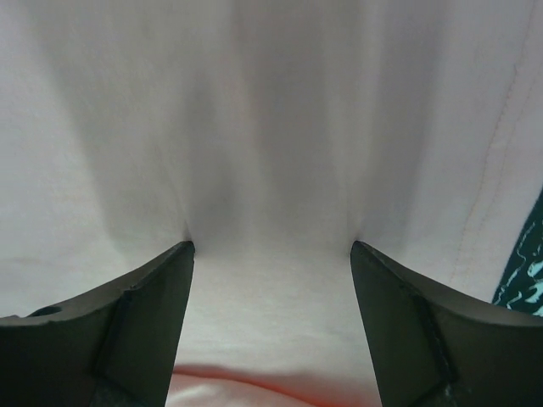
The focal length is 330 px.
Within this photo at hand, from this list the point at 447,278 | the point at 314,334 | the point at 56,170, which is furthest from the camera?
the point at 314,334

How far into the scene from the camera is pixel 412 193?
0.454ft

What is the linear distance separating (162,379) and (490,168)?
0.479 feet

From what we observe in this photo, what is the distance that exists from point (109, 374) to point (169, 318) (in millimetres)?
42

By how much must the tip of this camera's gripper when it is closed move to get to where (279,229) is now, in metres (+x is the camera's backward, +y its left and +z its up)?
(0.002, -0.004, 0.010)

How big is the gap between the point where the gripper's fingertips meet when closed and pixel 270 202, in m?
0.02

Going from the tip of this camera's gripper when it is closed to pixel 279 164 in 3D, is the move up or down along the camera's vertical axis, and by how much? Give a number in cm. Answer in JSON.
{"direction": "up", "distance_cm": 3.6}

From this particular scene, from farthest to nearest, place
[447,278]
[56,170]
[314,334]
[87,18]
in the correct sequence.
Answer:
1. [314,334]
2. [447,278]
3. [56,170]
4. [87,18]

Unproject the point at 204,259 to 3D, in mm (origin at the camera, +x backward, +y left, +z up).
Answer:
(-156, 33, -24)

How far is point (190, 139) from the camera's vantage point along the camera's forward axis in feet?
0.41

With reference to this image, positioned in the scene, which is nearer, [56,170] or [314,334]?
[56,170]

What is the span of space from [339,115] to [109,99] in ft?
0.27

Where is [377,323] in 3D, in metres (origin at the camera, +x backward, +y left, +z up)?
(-0.114, -0.036, -0.040)

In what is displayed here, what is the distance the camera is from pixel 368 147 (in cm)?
12.8

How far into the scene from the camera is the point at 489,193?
0.454 ft

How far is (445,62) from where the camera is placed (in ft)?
0.37

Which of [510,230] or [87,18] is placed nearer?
[87,18]

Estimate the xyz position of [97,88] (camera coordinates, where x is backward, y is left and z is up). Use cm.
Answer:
(-11.6, 6.3, 4.2)

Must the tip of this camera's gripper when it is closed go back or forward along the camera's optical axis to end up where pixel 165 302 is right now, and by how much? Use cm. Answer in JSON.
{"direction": "back", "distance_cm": 3.6}

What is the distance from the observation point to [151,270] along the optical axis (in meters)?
0.11

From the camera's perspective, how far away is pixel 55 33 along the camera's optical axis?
0.11m

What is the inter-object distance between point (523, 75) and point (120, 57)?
13.9 centimetres

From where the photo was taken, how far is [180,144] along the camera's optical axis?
0.417 ft

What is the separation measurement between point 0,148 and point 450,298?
0.16m

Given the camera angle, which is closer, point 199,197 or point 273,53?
point 273,53

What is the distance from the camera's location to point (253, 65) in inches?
4.44
